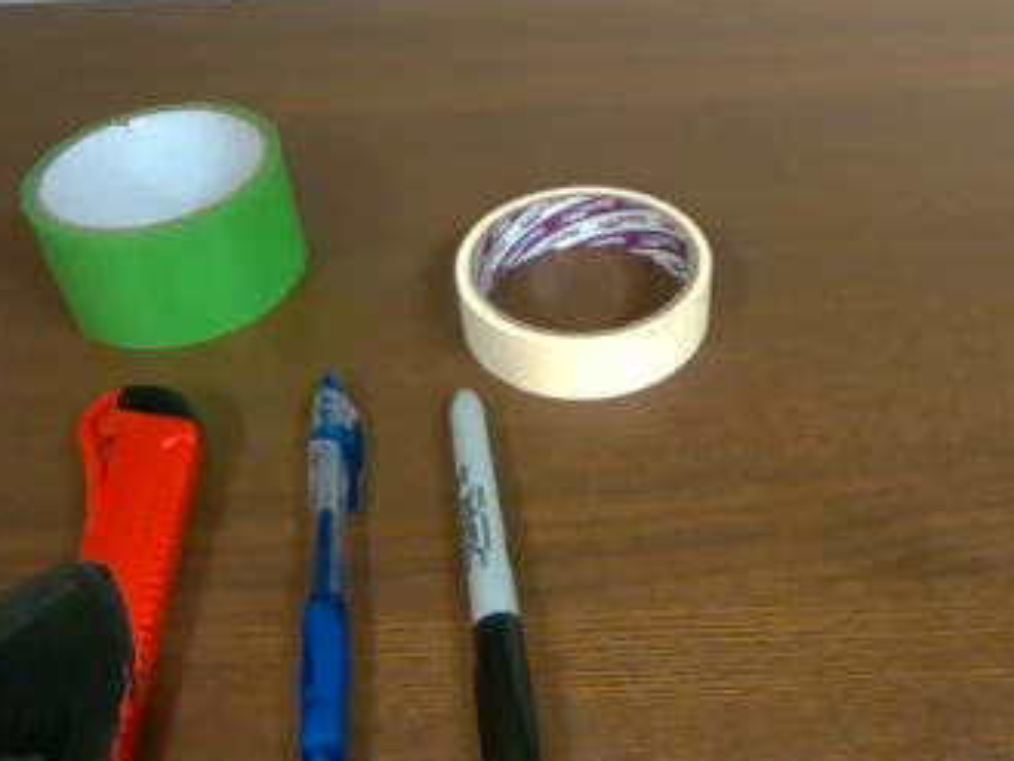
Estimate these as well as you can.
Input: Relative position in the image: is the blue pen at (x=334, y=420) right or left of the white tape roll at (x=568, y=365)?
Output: left
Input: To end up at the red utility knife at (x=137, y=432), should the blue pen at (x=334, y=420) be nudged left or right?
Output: left
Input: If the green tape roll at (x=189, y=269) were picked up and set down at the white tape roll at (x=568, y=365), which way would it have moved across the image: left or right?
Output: right
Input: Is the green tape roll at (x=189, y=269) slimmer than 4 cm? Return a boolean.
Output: false
